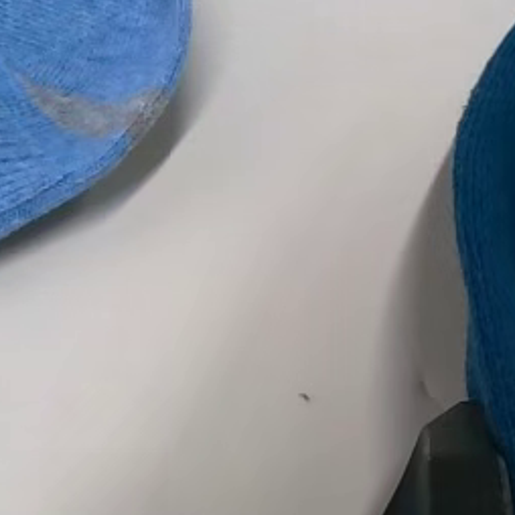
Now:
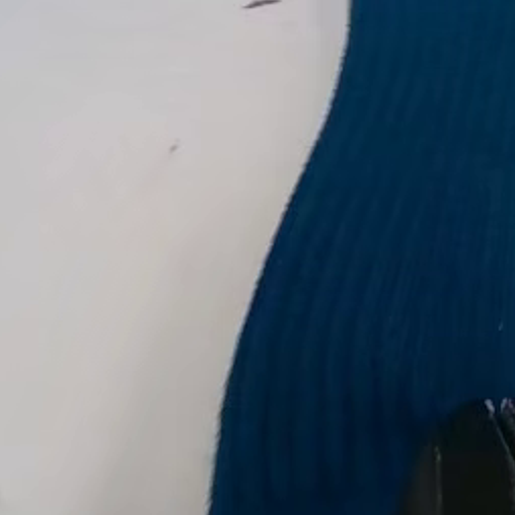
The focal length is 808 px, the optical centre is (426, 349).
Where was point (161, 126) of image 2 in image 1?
out of view
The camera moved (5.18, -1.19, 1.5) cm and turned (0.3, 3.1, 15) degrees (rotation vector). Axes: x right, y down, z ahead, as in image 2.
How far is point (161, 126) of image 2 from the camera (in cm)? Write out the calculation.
Same point in image 1: out of view, so can't triangulate
Depth by eye: about 14.2 cm
